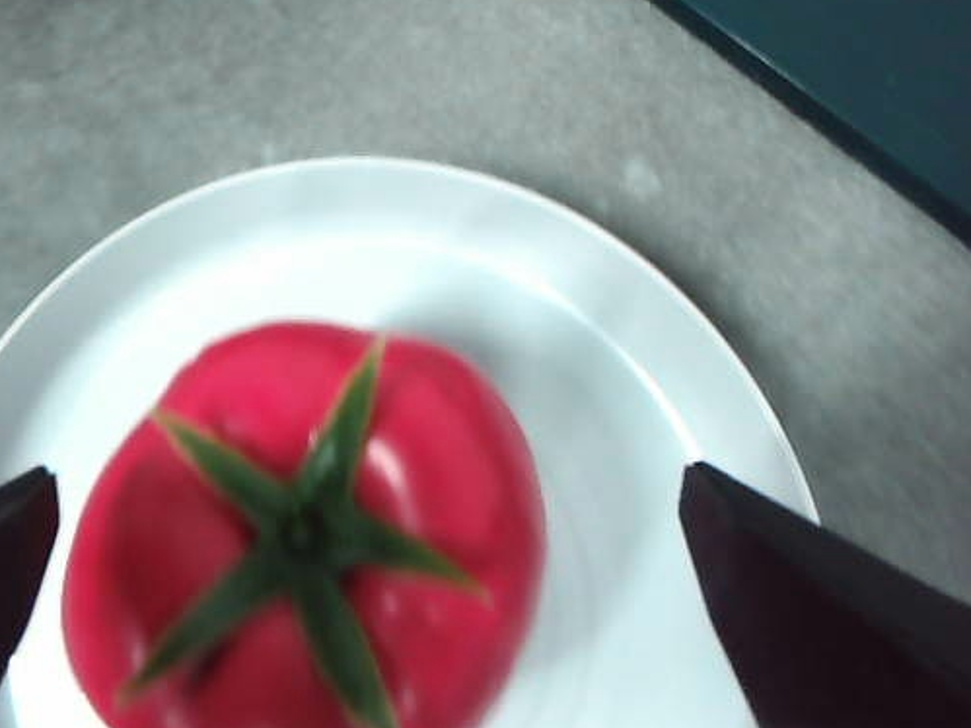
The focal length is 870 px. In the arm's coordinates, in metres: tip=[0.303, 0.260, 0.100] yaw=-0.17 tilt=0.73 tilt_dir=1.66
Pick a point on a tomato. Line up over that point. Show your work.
Tomato: at (308, 549)
Going straight down, the gripper lands at: (391, 499)
Gap right in the picture: about -0.012 m
Gap up in the picture: about -0.007 m
Picture right, in the arm's axes = (cos(yaw), sin(yaw)) = (cos(-0.17), sin(-0.17)) = (0.986, -0.169)
Picture up, in the arm's axes = (-sin(yaw), cos(yaw)) = (0.169, 0.986)
Move = gap right * picture right + gap up * picture up = -0.012 * (0.986, -0.169) + (-0.007) * (0.169, 0.986) = (-0.013, -0.005) m
Target = tip + move = (0.303, 0.260) + (-0.013, -0.005) = (0.290, 0.255) m
Length of the move = sqrt((-0.013)^2 + (-0.005)^2) = 0.014 m
Lined up to begin with (within 0.02 m)? 0.014 < 0.02, so yes
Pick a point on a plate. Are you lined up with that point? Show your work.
Plate: at (571, 322)
Going straight down, the gripper lands at: (391, 499)
Gap right in the picture: about 0.029 m
Gap up in the picture: about 0.042 m
Picture right, in the arm's axes = (cos(yaw), sin(yaw)) = (cos(-0.17), sin(-0.17)) = (0.986, -0.169)
Picture up, in the arm's axes = (-sin(yaw), cos(yaw)) = (0.169, 0.986)
Move = gap right * picture right + gap up * picture up = 0.029 * (0.986, -0.169) + 0.042 * (0.169, 0.986) = (0.036, 0.037) m
Target = tip + move = (0.303, 0.260) + (0.036, 0.037) = (0.339, 0.297) m
Length of the move = sqrt(0.036^2 + 0.037^2) = 0.052 m
Lined up (within 0.02 m)? 0.052 >= 0.02, so no
